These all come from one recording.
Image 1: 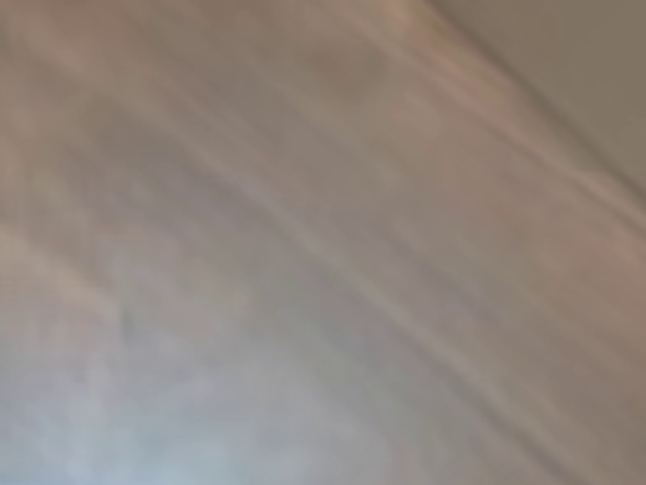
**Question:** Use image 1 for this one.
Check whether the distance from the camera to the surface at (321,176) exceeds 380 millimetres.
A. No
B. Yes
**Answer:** B

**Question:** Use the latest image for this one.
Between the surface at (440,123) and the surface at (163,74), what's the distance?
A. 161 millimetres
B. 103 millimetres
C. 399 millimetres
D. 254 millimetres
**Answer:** A

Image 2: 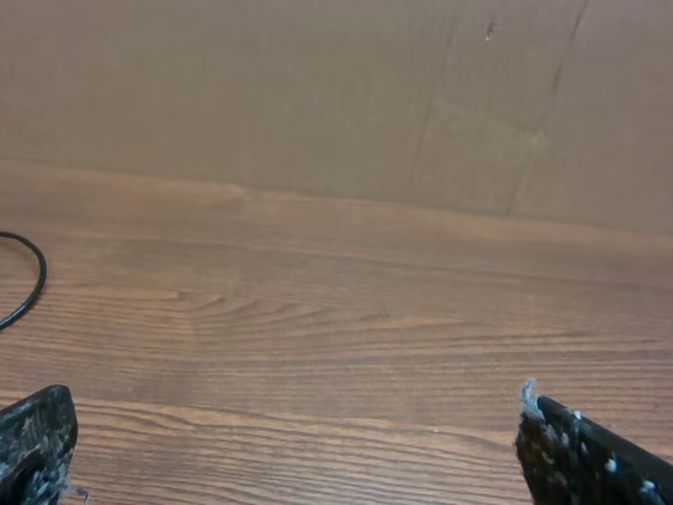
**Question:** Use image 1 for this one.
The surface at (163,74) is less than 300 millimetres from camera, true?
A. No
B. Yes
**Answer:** A

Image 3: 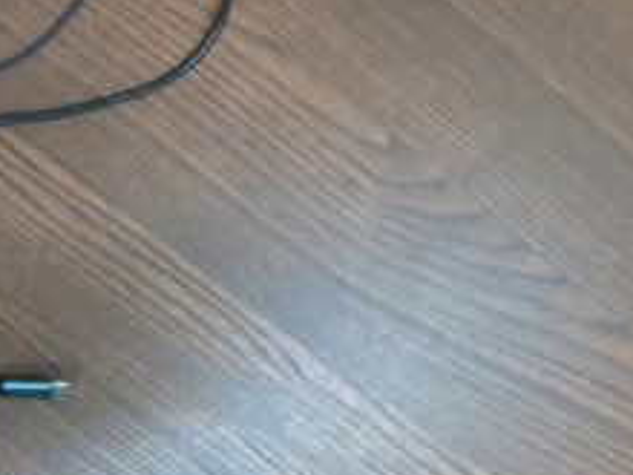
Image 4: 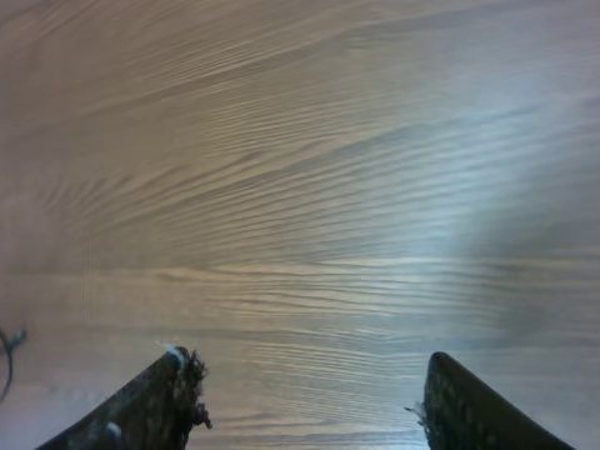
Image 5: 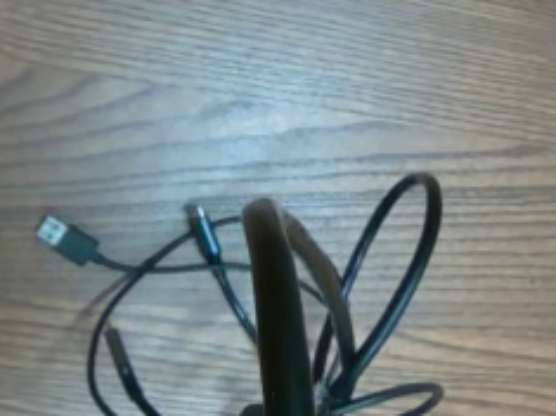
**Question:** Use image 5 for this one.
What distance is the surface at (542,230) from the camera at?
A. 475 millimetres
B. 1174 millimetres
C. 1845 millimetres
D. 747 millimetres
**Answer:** A

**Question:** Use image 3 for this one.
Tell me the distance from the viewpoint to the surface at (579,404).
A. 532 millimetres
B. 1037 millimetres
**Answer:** A

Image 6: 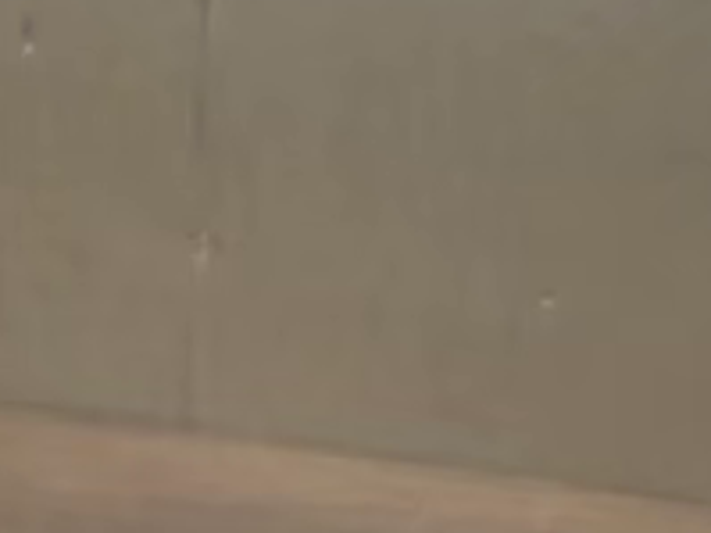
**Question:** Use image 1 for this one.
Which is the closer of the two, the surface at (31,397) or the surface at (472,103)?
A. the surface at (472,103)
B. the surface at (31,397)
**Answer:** B

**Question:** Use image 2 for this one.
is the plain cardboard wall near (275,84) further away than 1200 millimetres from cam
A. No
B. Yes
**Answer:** A

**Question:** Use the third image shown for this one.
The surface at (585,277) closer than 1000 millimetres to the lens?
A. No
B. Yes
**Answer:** B

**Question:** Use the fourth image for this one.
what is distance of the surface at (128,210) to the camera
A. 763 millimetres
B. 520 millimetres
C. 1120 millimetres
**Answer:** B

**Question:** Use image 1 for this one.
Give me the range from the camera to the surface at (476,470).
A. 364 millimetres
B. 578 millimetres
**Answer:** B

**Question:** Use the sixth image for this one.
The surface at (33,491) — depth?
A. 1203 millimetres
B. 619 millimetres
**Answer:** B

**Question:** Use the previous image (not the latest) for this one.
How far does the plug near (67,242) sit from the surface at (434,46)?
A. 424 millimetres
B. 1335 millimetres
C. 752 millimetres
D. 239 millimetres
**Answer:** D

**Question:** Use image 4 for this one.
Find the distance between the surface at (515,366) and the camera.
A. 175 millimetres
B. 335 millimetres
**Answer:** B

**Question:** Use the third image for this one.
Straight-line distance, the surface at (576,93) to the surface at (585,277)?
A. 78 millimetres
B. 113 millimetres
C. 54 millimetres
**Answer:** B

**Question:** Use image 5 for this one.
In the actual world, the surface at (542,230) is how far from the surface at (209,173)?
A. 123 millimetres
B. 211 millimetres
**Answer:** B

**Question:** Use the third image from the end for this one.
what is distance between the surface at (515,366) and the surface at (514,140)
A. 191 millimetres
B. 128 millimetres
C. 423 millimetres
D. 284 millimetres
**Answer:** A

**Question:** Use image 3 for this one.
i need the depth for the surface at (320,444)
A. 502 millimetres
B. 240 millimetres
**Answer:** A

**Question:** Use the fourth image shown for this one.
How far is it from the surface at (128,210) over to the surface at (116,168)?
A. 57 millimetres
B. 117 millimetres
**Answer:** A

